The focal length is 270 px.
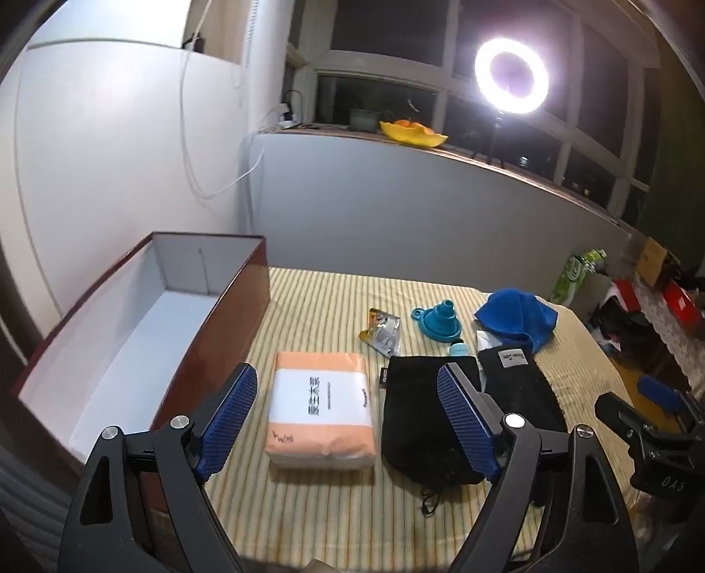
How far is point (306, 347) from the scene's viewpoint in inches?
12.42

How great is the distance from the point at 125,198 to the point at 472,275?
3.008 feet

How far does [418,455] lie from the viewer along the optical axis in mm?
186

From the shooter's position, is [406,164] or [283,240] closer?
[406,164]

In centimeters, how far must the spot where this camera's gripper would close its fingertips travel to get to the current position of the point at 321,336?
20.6

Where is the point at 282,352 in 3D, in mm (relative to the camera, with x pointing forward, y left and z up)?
(252, 64, -57)

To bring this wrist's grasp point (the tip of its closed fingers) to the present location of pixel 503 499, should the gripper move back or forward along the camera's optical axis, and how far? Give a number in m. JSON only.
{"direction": "back", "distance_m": 0.090}

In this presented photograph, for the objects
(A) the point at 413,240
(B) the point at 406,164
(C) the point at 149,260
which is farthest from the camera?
(A) the point at 413,240

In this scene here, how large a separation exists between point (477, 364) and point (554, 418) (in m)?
0.125

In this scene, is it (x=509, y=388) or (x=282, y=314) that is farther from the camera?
(x=282, y=314)

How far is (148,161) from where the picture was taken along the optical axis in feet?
0.950

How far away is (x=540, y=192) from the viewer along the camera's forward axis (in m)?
0.647

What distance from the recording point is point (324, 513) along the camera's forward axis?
0.548 feet

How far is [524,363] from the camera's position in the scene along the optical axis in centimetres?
27.0

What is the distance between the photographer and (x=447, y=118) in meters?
1.132

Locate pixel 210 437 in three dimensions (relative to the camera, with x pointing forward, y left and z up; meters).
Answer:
(0.065, 0.041, -0.043)

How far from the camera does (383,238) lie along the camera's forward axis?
77.6 cm

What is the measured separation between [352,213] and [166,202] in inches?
19.51

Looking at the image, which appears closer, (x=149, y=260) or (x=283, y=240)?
(x=149, y=260)

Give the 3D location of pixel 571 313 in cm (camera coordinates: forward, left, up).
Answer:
(43.8, -47.8, -4.2)

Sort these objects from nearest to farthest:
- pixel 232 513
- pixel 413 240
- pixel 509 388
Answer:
pixel 232 513 → pixel 509 388 → pixel 413 240

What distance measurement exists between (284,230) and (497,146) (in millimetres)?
748

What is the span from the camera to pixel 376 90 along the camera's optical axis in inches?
41.83

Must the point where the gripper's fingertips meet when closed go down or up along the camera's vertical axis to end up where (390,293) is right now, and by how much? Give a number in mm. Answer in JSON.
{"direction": "up", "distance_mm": 36}

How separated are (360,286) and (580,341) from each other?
426 mm

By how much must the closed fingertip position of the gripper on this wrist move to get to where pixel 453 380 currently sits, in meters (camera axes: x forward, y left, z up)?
(-0.035, -0.040, 0.001)

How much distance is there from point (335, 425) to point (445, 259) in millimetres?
714
